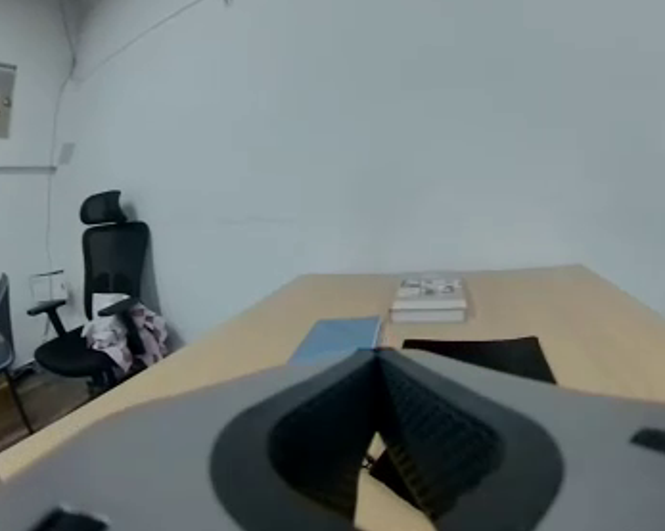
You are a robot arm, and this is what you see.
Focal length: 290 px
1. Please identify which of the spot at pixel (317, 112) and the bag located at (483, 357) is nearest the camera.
The bag located at (483, 357)
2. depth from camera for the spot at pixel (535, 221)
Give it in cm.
About 79.8 cm
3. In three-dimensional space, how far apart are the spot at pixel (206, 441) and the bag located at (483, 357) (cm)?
About 46.8 cm
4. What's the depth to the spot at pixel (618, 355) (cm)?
About 33.9 cm
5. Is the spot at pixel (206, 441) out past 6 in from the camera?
No
